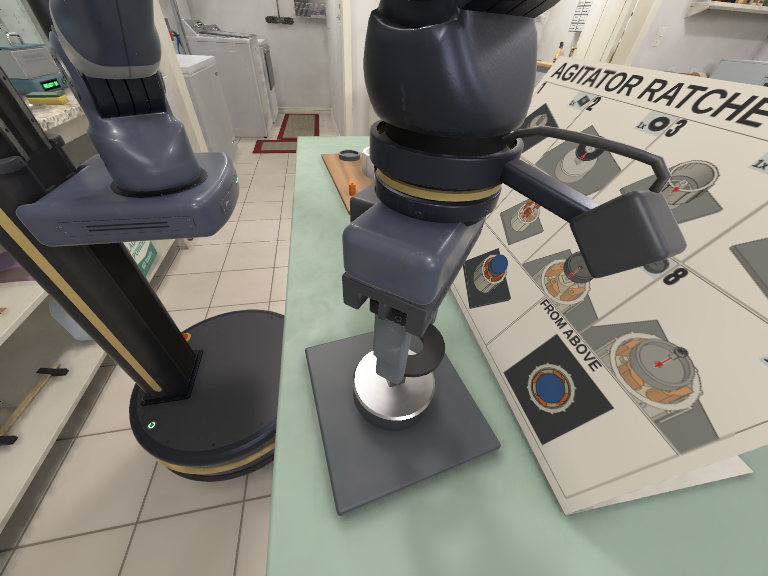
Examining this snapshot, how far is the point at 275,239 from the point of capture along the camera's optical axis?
6.766ft

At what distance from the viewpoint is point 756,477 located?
263 mm

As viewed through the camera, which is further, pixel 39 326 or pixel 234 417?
pixel 39 326

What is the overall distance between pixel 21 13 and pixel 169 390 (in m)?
2.285

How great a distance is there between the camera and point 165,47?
1775 millimetres

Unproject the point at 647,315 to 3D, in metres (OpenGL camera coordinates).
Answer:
(0.203, -0.021, -0.226)

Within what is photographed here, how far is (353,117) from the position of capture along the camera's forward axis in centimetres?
222.9

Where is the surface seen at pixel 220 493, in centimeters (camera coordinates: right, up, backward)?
(-53.4, -67.1, -95.6)

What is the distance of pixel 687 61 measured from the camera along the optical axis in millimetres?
2427

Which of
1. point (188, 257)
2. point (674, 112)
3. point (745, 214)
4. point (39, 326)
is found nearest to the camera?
point (745, 214)

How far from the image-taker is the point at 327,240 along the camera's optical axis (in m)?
0.510

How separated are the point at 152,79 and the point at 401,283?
1.970ft

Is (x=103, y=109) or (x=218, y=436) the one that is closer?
(x=103, y=109)

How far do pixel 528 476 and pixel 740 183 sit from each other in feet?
0.891

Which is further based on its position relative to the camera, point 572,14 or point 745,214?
point 572,14

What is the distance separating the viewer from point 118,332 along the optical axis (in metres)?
0.708

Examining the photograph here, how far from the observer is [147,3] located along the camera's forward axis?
1.121ft

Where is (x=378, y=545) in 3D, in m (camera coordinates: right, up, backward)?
(-0.004, -0.189, -0.215)

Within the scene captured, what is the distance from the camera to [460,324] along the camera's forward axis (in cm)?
38.1

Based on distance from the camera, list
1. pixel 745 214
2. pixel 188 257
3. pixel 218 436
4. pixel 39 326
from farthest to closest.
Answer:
pixel 188 257, pixel 39 326, pixel 218 436, pixel 745 214

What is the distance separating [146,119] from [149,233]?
0.193 metres

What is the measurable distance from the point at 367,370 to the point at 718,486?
0.323 m

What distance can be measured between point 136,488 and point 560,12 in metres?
6.778
